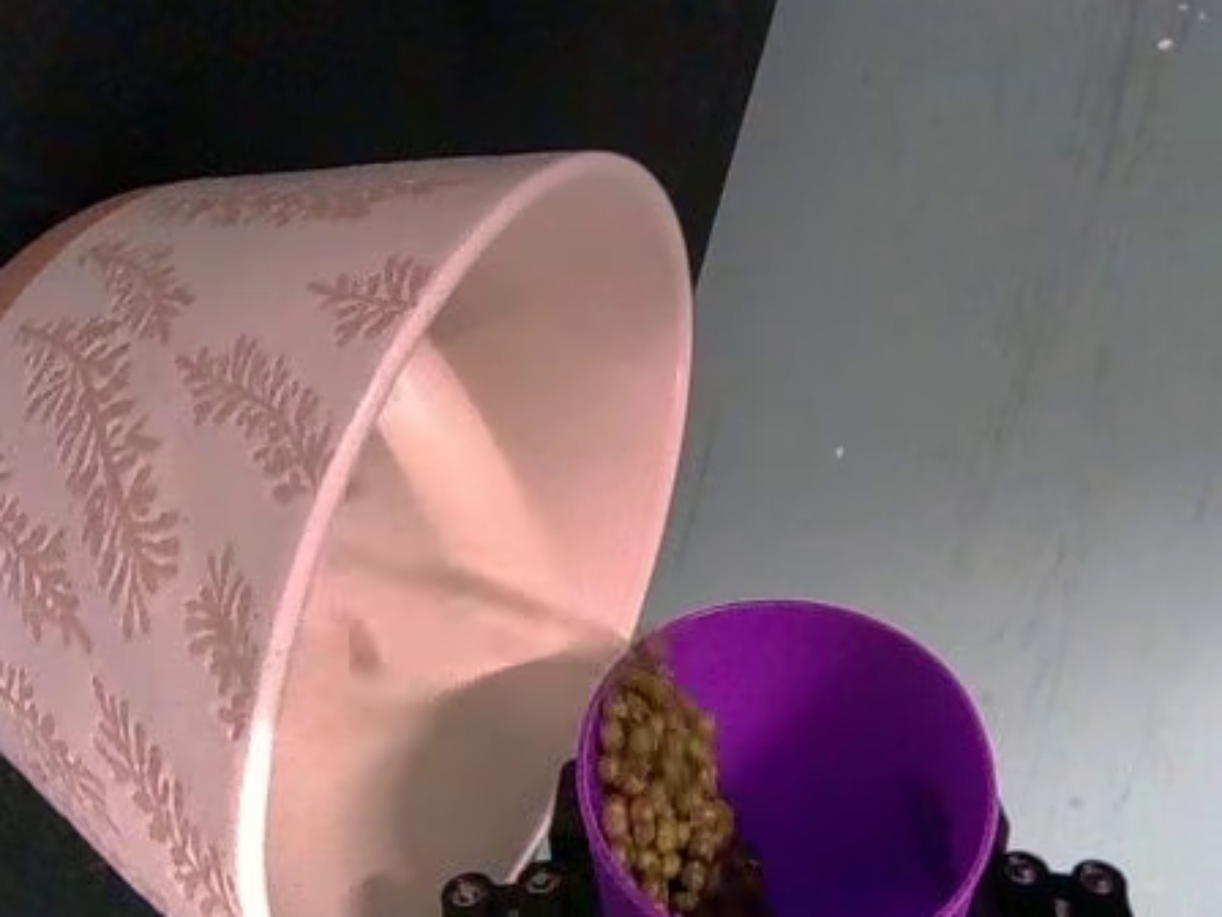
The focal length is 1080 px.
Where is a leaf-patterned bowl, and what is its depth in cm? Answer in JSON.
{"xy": [184, 539], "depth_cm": 11.5}
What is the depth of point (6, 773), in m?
0.180
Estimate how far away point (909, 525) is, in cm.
72.5
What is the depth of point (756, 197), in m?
0.771
